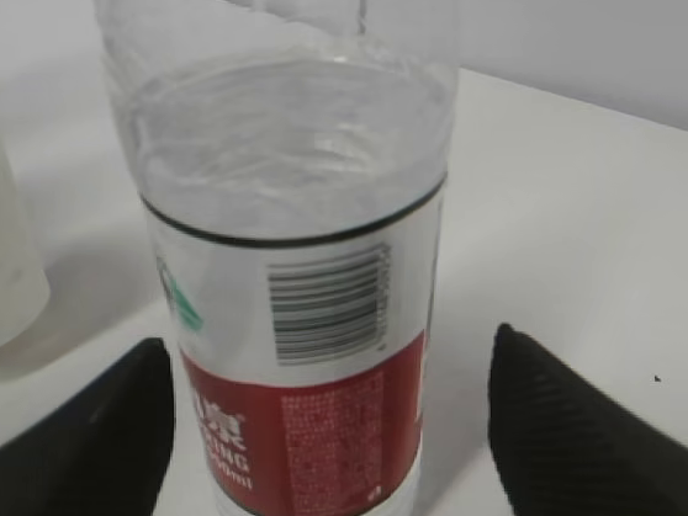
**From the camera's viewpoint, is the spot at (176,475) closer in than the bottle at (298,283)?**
no

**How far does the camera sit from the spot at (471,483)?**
Its depth is about 19.9 cm.

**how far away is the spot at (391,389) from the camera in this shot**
I'd say 13.0 cm.

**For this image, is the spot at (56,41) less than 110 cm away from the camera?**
yes

